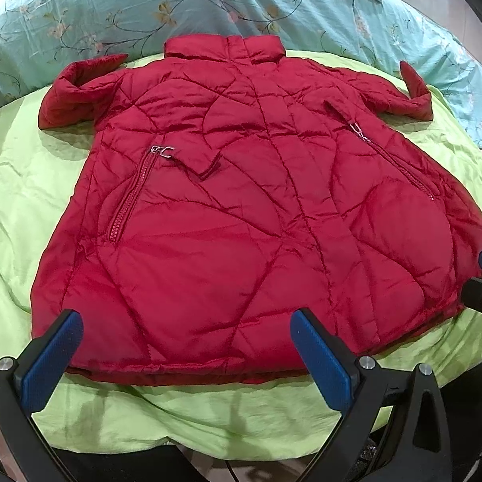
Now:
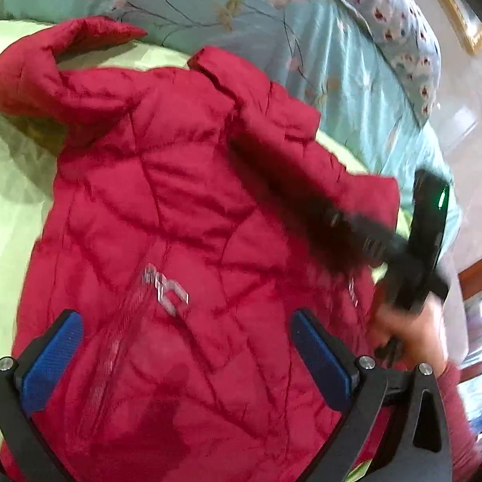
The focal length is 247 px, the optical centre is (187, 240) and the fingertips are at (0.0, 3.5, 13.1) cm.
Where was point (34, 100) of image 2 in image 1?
[70, 103]
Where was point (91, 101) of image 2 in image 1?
[94, 89]
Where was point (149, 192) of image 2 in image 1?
[145, 116]
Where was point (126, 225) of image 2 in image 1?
[134, 132]
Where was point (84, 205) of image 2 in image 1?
[109, 132]
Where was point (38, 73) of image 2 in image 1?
[63, 87]
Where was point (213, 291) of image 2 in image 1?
[199, 145]
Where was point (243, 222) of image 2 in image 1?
[211, 106]
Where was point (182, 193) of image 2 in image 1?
[161, 106]
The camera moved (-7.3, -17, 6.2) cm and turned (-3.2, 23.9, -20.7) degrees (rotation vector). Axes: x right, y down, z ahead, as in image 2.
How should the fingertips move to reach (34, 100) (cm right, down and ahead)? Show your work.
Match in image 1: (70, 103)
Lens distortion: too large to triangulate
Depth ≈ 13.0 cm
Right of the camera ≈ -11.0 cm
Down from the camera ≈ -10.0 cm
From the fingertips = (right, down, depth) − fingertips = (-11.0, -10.0, 13.0) − (0.0, 3.5, 13.1) = (-11.0, -13.5, -0.1) cm
Between the fingers? no
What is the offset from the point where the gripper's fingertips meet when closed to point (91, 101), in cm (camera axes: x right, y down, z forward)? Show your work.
Match in image 1: (94, 89)
Lens distortion: too large to triangulate
Depth ≈ 13.6 cm
Right of the camera ≈ -6.4 cm
Down from the camera ≈ -9.2 cm
From the fingertips = (right, down, depth) − fingertips = (-6.4, -9.2, 13.6) − (0.0, 3.5, 13.1) = (-6.4, -12.7, 0.5) cm
Between the fingers? no
